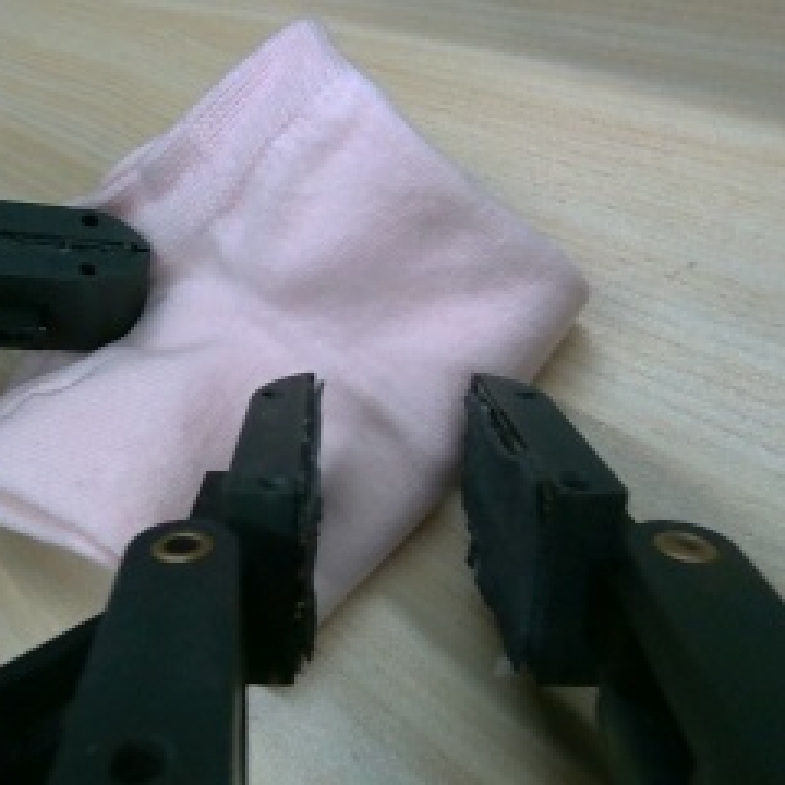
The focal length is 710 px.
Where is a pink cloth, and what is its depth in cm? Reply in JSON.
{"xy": [351, 269], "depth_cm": 9.6}
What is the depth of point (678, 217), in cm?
11.9
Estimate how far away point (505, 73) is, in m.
0.15
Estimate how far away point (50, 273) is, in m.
0.12
